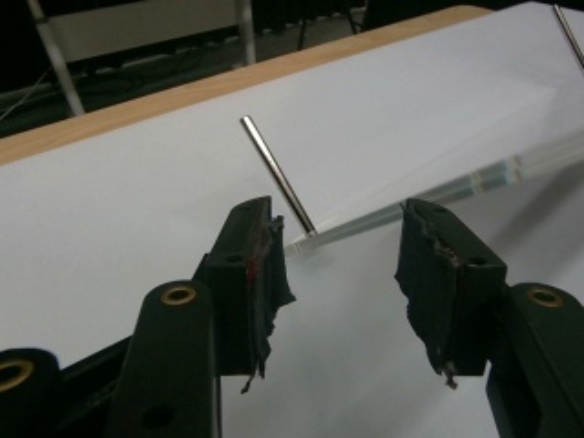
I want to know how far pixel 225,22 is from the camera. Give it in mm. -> approx. 1806 millimeters
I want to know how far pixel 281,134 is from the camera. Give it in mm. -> approx. 288 millimeters
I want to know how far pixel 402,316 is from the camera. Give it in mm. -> approx. 170 millimeters
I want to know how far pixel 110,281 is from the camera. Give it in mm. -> approx. 189 millimeters
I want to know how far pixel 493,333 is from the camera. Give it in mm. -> approx. 74 millimeters
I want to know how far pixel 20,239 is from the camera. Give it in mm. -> approx. 213 millimeters
